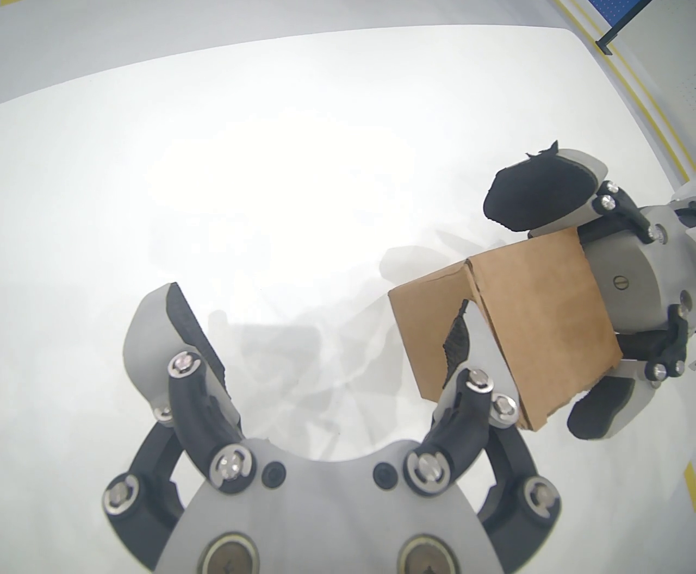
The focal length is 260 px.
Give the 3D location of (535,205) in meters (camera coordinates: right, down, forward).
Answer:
(0.113, -0.049, 0.140)

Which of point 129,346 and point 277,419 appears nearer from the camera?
point 129,346

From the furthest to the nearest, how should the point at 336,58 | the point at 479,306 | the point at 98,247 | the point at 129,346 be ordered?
the point at 336,58, the point at 98,247, the point at 479,306, the point at 129,346

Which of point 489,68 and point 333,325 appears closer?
point 333,325

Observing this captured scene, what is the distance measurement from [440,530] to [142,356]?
85mm

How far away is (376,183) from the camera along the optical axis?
0.679 feet

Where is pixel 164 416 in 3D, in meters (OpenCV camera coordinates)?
(-0.049, 0.036, 0.074)

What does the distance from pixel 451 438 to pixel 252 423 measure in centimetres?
12.4

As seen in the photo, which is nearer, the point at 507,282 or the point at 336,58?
the point at 507,282

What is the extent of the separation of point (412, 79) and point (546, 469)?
0.37m

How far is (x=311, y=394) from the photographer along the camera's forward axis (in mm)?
164

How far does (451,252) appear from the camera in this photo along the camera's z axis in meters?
0.21

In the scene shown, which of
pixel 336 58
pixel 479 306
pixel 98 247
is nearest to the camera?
pixel 479 306

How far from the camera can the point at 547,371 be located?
11.5cm

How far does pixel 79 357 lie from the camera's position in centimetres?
13.6

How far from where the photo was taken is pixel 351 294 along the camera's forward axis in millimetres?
184

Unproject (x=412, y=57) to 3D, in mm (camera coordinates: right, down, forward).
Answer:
(80, -235, 248)

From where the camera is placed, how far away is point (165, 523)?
0.186ft

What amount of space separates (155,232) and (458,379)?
0.593 ft

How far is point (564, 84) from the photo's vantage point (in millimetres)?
317

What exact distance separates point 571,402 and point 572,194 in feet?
0.64

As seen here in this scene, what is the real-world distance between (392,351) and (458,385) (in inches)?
4.14

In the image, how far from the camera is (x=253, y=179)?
181mm
